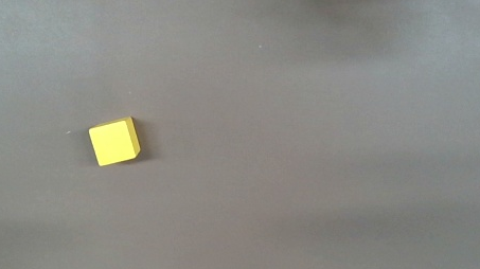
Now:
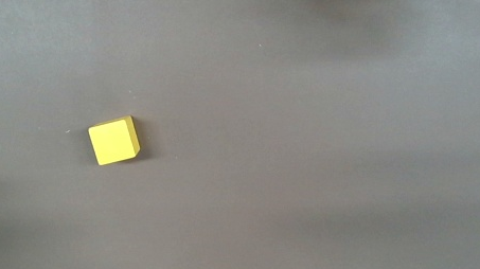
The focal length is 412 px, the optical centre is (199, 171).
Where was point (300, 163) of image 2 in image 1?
[300, 164]
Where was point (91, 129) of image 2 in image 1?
[92, 130]
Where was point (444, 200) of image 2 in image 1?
[443, 201]
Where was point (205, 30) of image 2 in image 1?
[205, 31]
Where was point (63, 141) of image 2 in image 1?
[63, 142]
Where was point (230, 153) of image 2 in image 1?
[230, 153]
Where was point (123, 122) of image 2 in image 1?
[123, 123]
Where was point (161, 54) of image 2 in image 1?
[161, 55]
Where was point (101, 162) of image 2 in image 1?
[101, 163]
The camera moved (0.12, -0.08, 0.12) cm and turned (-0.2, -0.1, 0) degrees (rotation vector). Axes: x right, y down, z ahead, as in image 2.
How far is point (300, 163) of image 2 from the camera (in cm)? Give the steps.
In image 1: (300, 164)
Lens distortion: small
Corrected for the turn = (300, 164) rotated by (0.2, 0.1, 0) degrees = (301, 163)
Shift in x = 301 - 300 = 1 px, too small to triangulate
Estimated depth ≈ 56.7 cm
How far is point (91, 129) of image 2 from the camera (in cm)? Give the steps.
In image 1: (92, 130)
Lens distortion: small
Corrected for the turn = (92, 130) rotated by (0.2, 0.1, 0) degrees = (93, 129)
Shift in x = 93 - 91 = 2 px, too small to triangulate
Estimated depth ≈ 51.1 cm
